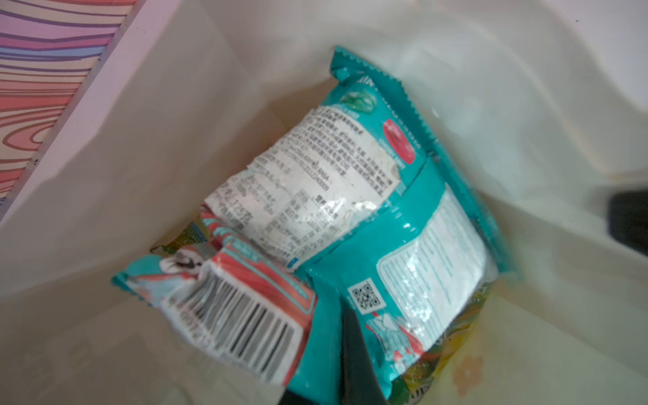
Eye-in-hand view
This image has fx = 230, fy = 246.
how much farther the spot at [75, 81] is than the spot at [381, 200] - 0.280 m
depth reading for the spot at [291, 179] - 0.082 m
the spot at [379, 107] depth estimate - 0.081 m
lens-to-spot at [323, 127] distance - 0.083 m
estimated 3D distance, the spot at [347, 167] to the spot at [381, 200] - 0.017 m
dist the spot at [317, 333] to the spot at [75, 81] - 0.539 m
